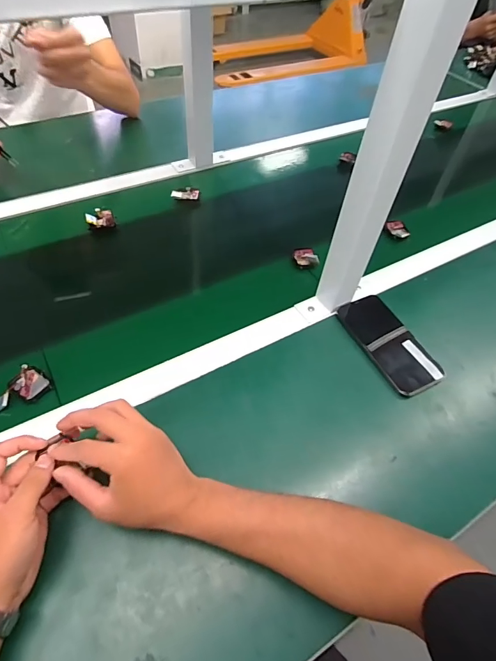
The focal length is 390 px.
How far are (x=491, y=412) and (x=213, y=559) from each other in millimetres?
378

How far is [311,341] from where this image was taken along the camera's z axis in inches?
21.06

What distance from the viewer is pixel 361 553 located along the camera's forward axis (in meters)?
0.323

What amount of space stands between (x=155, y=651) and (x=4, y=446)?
22.0 cm

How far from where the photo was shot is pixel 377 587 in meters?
0.312

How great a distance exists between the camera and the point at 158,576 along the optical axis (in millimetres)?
360

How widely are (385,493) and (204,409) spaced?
0.738 feet

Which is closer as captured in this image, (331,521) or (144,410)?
(331,521)

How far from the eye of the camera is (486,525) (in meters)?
0.952

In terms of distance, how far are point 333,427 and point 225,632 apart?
0.226 meters

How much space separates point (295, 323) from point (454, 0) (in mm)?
367

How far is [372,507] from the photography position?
0.417m

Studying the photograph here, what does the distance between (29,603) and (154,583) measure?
104 mm

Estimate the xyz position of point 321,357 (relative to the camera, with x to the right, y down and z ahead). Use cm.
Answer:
(9.8, 3.6, 51.8)

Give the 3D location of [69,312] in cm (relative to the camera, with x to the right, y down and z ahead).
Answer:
(-47.5, -4.9, 103.4)

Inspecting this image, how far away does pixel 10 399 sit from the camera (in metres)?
0.454

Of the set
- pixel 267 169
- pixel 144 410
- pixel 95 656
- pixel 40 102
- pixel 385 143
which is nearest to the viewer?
pixel 95 656

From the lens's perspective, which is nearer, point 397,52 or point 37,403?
point 397,52

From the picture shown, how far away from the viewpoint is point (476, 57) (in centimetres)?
116.3

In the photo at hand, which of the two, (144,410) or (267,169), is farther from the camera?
(267,169)

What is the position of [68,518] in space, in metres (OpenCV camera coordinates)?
(-0.177, 0.186, 0.382)

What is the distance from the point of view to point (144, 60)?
2273 millimetres

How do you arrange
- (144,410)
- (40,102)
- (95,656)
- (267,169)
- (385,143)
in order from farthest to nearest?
(40,102) → (267,169) → (144,410) → (385,143) → (95,656)
